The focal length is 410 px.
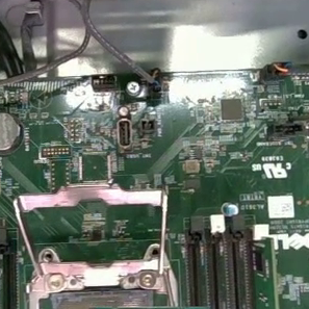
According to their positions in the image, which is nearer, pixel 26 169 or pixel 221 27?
pixel 26 169

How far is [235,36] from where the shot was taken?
0.247 m

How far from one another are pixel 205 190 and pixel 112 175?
0.161ft

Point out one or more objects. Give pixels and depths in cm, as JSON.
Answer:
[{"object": "cpu cover", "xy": [91, 217], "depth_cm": 21.3}, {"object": "motherboard", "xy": [247, 139], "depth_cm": 22.4}]

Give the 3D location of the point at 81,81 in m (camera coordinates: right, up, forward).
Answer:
(-0.040, 0.039, 0.223)

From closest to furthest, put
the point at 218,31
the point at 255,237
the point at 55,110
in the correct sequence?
the point at 255,237
the point at 55,110
the point at 218,31

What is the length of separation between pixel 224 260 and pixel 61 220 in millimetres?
85

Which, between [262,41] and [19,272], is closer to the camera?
[19,272]

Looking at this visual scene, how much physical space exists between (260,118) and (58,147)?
109 millimetres

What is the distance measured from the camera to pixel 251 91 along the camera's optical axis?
22.8 centimetres

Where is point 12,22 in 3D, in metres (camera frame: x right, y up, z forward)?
(-0.085, 0.079, 0.243)

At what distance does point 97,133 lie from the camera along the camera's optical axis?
0.219 m

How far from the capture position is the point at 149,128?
0.711 ft

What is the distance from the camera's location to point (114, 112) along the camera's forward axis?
222 mm

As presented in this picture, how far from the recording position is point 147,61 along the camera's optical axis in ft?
0.792

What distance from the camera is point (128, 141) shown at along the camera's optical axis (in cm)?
21.1

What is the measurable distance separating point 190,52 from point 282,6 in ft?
0.202

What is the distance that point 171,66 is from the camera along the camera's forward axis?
242mm
